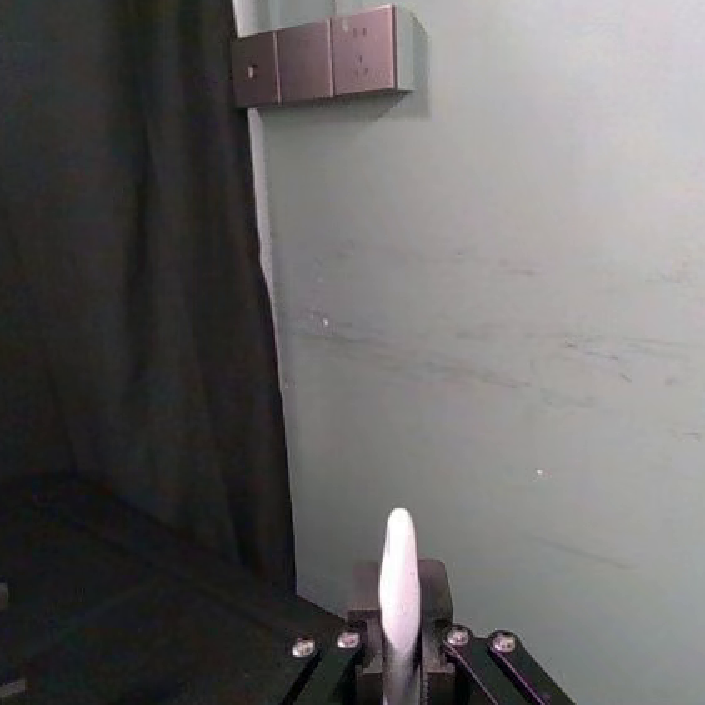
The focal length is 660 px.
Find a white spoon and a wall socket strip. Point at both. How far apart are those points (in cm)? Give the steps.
White spoon: pixel (397, 594), depth ≈ 14.1 cm
Wall socket strip: pixel (319, 54), depth ≈ 78.0 cm
Difference in the image plane ≈ 39.5 cm
Depth difference = 78.0 - 14.1 = 63.9 cm
Total distance = sqrt(difference in the image plane^2 + depth difference^2) = sqrt(39.5^2 + 63.9^2) = 75.1 cm
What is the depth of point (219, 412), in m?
0.990
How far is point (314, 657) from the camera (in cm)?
12.5
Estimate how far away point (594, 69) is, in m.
0.632
